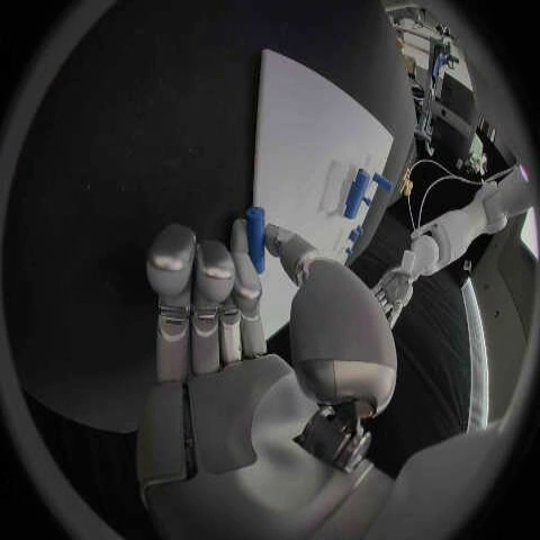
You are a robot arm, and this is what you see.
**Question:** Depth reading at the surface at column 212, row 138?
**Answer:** 7.8 cm

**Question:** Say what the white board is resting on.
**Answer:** The white board is on a black table.

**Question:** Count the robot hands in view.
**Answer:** Two robot hands.

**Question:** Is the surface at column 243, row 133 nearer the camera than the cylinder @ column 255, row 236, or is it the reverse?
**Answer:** the surface at column 243, row 133

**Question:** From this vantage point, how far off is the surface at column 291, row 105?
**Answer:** 8.9 cm

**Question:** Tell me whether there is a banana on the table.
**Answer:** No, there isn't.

